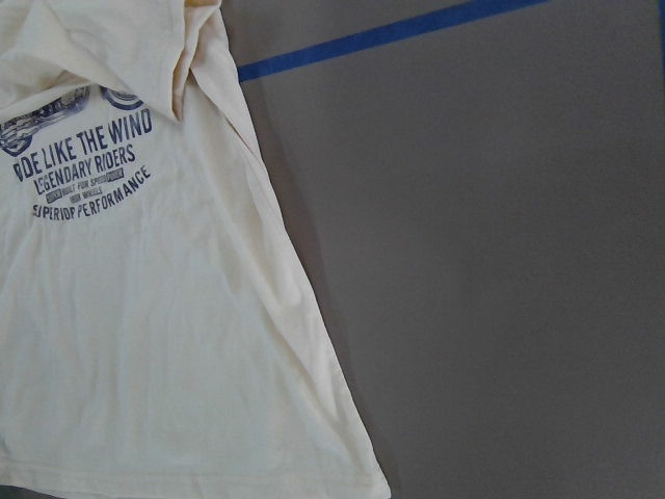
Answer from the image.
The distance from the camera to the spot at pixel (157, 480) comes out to 374 millimeters.
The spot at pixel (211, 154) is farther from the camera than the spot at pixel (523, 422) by 48 millimeters.
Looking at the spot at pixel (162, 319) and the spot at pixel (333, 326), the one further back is the spot at pixel (162, 319).
